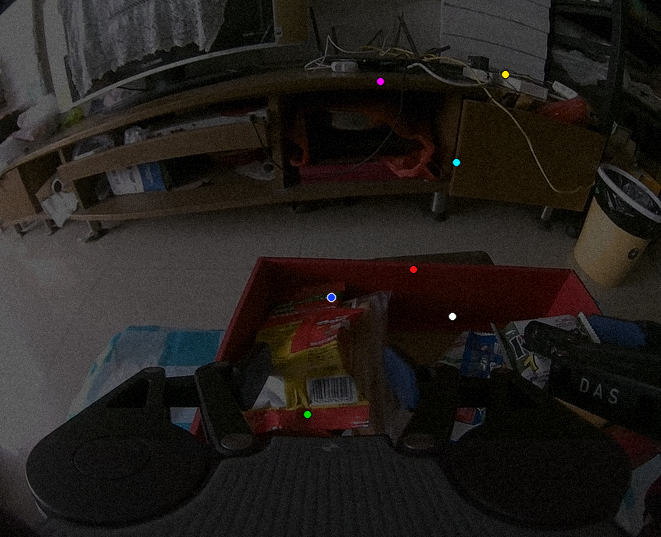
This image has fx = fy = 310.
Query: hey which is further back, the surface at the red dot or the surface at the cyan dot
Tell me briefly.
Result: Farther: the surface at the cyan dot
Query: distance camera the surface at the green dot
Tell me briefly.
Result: 0.136 meters, roughly.
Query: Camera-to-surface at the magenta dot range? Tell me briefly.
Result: About 0.524 meters from the camera.
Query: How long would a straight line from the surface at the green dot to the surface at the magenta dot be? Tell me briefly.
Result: Around 0.614 meters, point to point.
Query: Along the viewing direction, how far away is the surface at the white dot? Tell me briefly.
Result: 0.248 meters or so.
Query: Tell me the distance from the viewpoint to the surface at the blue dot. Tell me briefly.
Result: Around 0.227 meters.
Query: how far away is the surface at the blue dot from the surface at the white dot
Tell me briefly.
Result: Roughly 0.107 meters in a straight line.
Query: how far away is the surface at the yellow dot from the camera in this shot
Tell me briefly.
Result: Estimated at 0.598 meters.
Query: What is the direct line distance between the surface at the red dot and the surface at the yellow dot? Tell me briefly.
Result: Around 0.781 meters, point to point.
